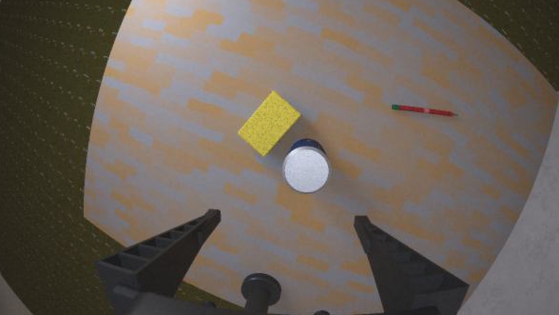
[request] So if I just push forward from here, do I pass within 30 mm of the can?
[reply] Yes
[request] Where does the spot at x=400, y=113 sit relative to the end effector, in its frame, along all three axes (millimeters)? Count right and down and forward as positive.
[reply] +190, -77, +287
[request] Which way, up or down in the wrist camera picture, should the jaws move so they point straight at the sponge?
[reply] up
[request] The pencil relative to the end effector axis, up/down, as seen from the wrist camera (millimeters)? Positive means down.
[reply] -85
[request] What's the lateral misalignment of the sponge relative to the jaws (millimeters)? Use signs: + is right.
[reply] -46
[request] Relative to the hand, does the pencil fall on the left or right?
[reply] right
